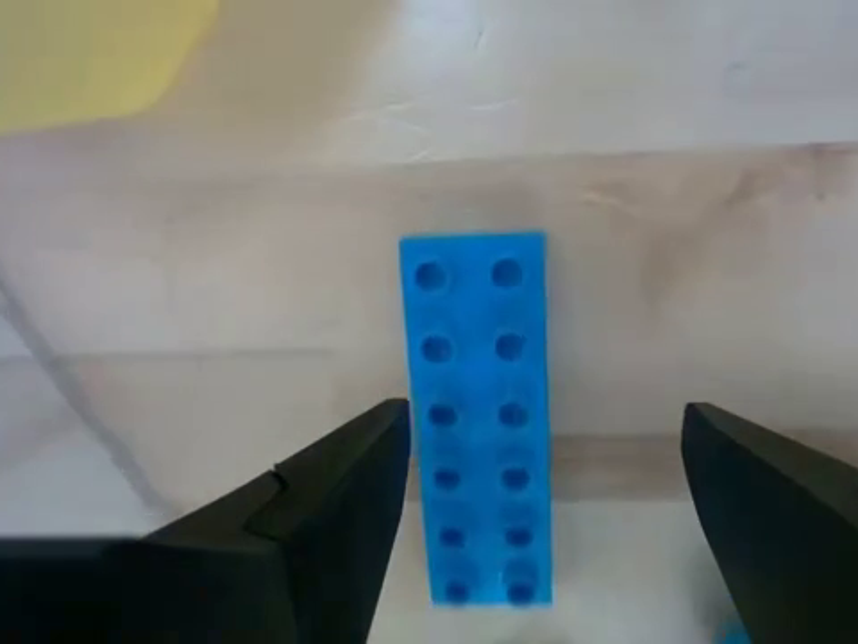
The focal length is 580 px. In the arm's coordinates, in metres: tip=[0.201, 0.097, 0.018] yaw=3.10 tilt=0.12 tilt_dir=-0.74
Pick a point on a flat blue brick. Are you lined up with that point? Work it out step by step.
Flat blue brick: at (474, 421)
Where the gripper would land: (551, 380)
Gap right in the picture ≈ -0.018 m
Gap up in the picture ≈ -0.011 m
Picture right, in the arm's axes = (cos(yaw), sin(yaw)) = (cos(3.10), sin(3.10)) = (-0.999, 0.042)
Picture up, in the arm's axes = (-sin(yaw), cos(yaw)) = (-0.042, -0.999)
Move = gap right × picture right + gap up × picture up = -0.018 × (-0.999, 0.042) + (-0.011) × (-0.042, -0.999) = (0.018, 0.010) m
New position = tip + move = (0.201, 0.097) + (0.018, 0.010) = (0.219, 0.107) m
Length of the move = √(0.018² + 0.010²) = 0.021 m
Lined up (within 0.02 m)? 0.021 ≥ 0.02, so no
